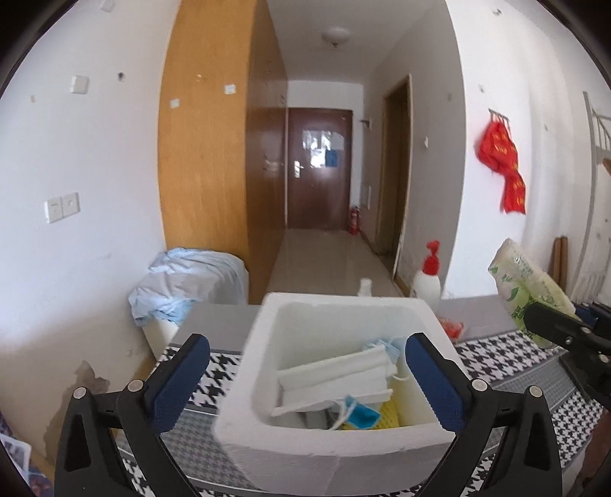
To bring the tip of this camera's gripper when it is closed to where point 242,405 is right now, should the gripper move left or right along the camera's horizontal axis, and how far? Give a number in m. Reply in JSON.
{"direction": "left", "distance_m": 0.041}

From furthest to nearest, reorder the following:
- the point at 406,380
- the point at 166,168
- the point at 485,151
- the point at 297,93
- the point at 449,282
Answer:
the point at 297,93 > the point at 449,282 > the point at 166,168 > the point at 485,151 > the point at 406,380

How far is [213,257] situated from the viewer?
128.9cm

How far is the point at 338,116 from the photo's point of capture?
124.61 inches

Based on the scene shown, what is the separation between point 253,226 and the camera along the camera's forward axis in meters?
1.493

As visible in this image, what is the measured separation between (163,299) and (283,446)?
42.69 inches

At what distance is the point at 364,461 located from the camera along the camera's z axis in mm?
99

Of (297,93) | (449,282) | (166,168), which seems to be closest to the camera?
(166,168)

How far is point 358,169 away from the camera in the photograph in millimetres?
3511

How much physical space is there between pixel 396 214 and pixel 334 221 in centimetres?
138.5

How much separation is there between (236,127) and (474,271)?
175.3 centimetres

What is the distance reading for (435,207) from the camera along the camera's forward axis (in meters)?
1.469

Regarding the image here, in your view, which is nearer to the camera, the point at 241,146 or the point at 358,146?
the point at 241,146

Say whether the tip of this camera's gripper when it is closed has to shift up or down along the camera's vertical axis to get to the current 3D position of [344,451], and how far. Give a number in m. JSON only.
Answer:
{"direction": "down", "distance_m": 0.066}

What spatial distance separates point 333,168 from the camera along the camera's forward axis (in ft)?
11.526

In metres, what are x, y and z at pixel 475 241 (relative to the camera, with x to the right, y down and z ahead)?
(1.094, -0.158, 1.244)

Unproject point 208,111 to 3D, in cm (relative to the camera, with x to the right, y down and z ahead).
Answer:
(-56.3, -87.7, 104.2)

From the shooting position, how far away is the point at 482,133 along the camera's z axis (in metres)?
0.963

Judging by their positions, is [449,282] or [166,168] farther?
[449,282]

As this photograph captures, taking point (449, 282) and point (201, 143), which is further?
point (449, 282)

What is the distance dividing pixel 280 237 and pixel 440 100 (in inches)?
94.70

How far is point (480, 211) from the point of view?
1.162 metres

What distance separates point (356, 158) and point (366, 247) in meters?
1.479

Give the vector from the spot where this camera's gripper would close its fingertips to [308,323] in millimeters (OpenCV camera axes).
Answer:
(2, 26, 117)

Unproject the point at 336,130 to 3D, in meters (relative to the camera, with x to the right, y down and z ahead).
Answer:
(0.458, -2.137, 3.260)

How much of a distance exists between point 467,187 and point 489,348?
114.8cm

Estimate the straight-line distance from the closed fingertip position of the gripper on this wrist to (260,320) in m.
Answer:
0.092
